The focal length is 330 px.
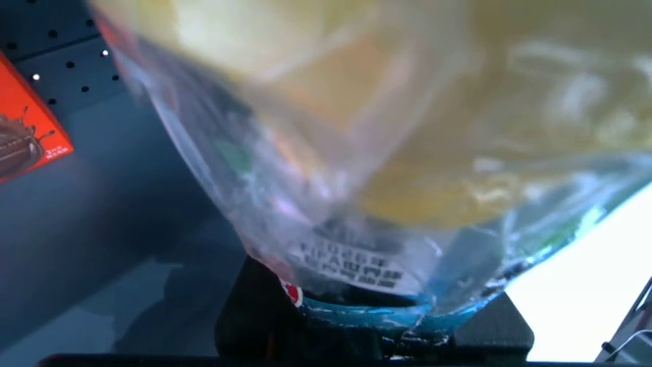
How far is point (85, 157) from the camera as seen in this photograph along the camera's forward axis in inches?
10.09

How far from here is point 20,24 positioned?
8.33 inches

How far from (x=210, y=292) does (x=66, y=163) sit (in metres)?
0.15

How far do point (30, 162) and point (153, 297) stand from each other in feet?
0.44

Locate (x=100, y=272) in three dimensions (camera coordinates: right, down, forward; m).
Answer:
(-0.149, 0.055, 0.219)

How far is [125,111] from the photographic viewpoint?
28.5cm

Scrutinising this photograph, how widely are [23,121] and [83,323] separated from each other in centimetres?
13.4

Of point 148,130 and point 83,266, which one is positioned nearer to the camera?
point 83,266

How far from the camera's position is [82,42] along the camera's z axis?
24.3 cm

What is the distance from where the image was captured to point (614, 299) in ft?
1.54

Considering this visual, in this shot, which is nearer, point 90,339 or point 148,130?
point 90,339

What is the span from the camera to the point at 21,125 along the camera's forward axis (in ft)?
0.70

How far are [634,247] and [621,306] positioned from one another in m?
0.11

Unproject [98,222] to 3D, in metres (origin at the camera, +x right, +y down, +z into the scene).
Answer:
(-0.160, 0.024, 0.234)

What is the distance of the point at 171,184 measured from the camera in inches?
10.27

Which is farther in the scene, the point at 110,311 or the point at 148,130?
the point at 148,130

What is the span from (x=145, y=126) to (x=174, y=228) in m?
0.10

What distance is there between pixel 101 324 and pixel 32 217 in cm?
9.3

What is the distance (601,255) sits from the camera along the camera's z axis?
49.5cm

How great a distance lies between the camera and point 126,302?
0.21 metres

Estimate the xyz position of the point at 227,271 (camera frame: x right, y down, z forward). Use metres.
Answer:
(-0.069, 0.059, 0.237)
